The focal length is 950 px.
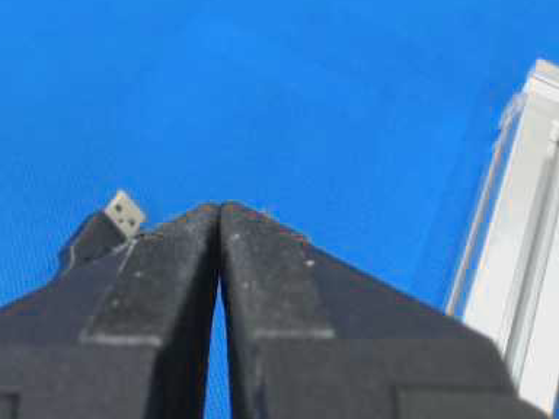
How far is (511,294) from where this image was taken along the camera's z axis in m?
0.26

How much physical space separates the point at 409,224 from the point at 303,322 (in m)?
0.21

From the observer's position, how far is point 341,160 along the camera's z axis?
0.31 metres

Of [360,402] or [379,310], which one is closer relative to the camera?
[360,402]

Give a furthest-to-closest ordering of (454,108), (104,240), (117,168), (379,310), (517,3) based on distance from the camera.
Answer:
(517,3), (454,108), (117,168), (104,240), (379,310)

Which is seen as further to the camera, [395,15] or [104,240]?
[395,15]

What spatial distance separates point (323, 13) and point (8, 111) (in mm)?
125

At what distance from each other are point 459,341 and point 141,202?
0.20 m

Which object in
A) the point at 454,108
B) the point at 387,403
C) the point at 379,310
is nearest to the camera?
the point at 387,403

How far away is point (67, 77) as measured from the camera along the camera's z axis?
0.988 feet

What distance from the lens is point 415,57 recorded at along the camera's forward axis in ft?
1.14

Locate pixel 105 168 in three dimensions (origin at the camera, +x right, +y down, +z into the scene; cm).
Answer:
(-5.2, -1.2, 28.3)

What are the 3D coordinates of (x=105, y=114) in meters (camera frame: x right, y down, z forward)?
(-0.055, -0.030, 0.296)

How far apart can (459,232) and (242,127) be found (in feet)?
0.25

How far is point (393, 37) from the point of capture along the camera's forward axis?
350 millimetres

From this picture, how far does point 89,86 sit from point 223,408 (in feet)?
0.38

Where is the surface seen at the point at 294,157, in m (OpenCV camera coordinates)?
(0.005, -0.017, 0.303)

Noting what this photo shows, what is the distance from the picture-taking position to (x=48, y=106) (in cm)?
29.2

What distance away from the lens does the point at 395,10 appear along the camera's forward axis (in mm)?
360

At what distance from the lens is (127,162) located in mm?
286

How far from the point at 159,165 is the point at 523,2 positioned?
17.7cm

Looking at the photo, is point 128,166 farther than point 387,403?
Yes

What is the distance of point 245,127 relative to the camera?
12.05 inches
